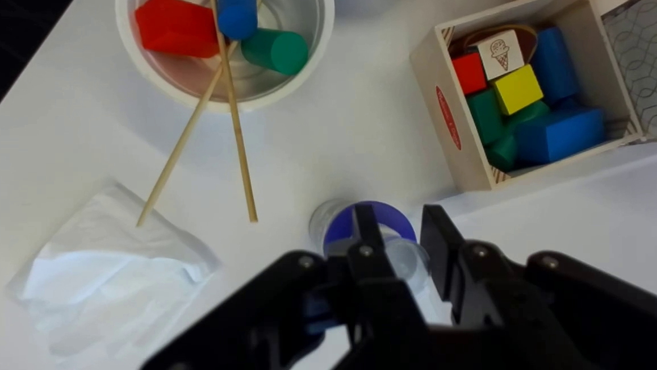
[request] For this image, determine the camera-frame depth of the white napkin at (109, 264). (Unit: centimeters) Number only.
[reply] 31.6
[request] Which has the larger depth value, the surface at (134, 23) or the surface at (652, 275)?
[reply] surface at (652, 275)
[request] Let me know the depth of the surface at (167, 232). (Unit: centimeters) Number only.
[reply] 33.5
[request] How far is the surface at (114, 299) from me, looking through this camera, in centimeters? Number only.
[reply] 33.2
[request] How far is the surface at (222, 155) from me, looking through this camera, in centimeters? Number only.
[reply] 35.3
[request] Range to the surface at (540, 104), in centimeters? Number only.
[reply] 35.3
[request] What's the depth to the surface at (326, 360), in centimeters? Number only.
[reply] 35.9
